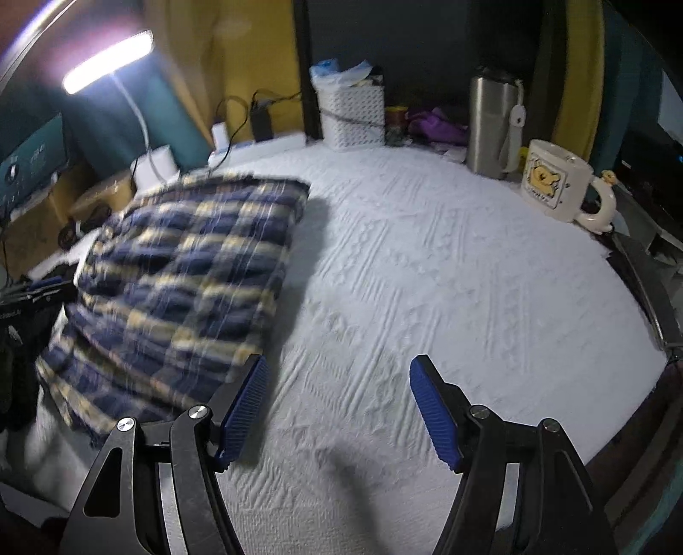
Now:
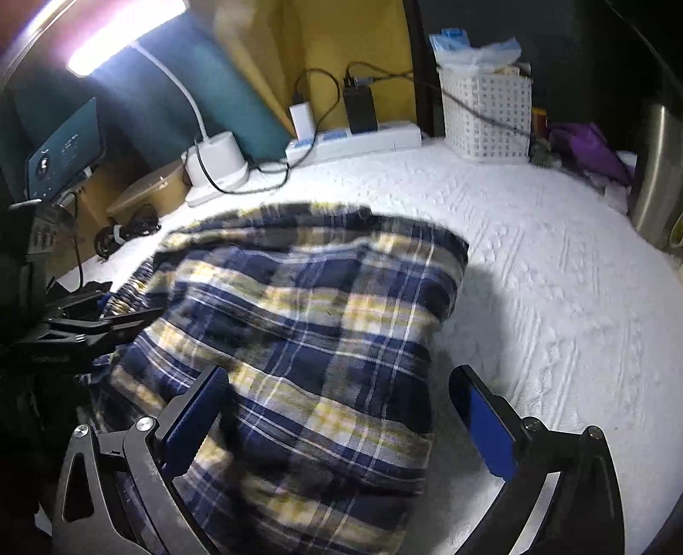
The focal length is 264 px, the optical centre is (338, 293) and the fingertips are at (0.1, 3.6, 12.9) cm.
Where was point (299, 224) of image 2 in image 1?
[217, 184]
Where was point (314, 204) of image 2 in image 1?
[225, 175]
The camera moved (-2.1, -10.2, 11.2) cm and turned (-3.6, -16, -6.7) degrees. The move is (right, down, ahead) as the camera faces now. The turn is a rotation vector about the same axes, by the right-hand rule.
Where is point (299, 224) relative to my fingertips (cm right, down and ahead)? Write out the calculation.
In image 1: (217, 184)
Lens distortion: too large to triangulate
Estimated depth: about 14.6 cm
Right of the camera: about -2.3 cm
Down from the camera: about -3.9 cm
From the fingertips = (right, down, depth) - fingertips = (-2.3, -3.9, 14.6) - (0.1, 3.6, 12.9) = (-2.4, -7.5, 1.7) cm
Would the fingertips close on that exact spot? no
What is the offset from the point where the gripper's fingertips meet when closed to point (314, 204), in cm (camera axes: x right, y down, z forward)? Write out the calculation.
In image 1: (225, 175)
Lens distortion: too large to triangulate
Estimated depth: about 15.1 cm
Right of the camera: about -1.5 cm
Down from the camera: about -5.3 cm
From the fingertips = (right, down, depth) - fingertips = (-1.5, -5.3, 15.1) - (0.1, 3.6, 12.9) = (-1.6, -8.9, 2.2) cm
Would the fingertips close on that exact spot? no
